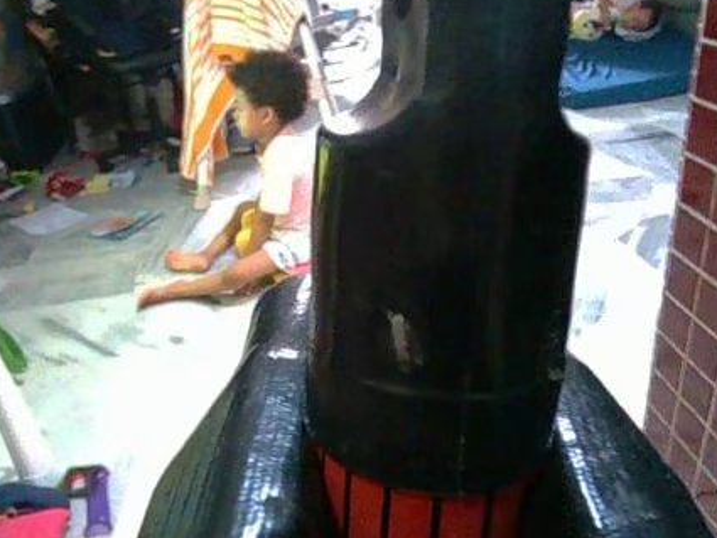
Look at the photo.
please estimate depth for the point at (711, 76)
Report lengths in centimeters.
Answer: 56.9 centimeters from the camera.
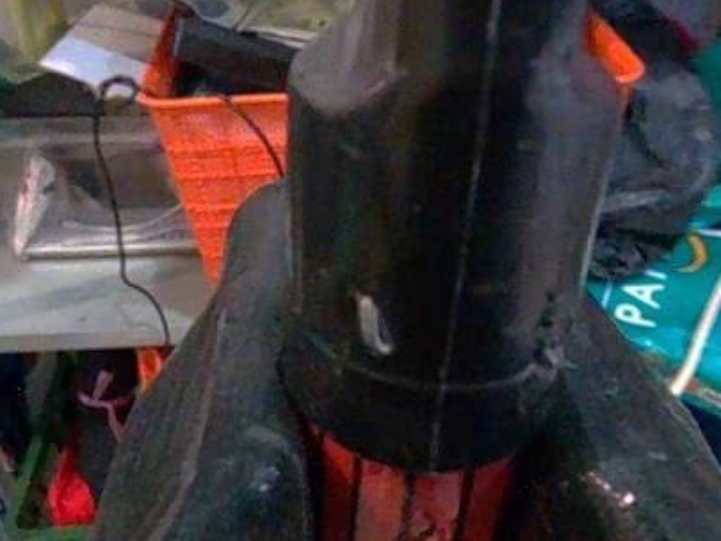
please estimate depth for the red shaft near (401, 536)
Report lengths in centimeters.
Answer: 6.8 centimeters from the camera.
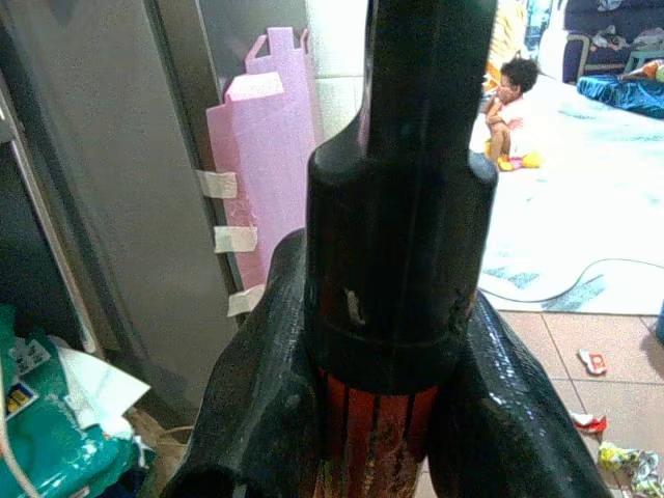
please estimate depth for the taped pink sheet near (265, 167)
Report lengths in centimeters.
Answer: 61.2 centimeters from the camera.
